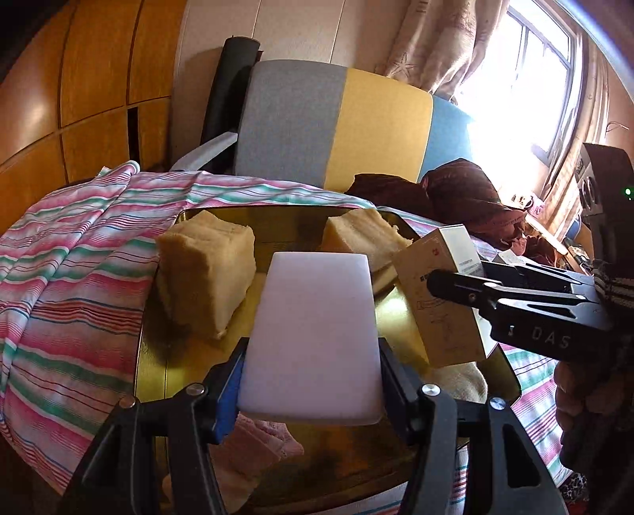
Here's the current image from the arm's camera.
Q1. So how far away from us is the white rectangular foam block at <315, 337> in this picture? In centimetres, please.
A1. It's about 10.5 centimetres away.

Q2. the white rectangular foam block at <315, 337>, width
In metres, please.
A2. Around 0.057 metres across.

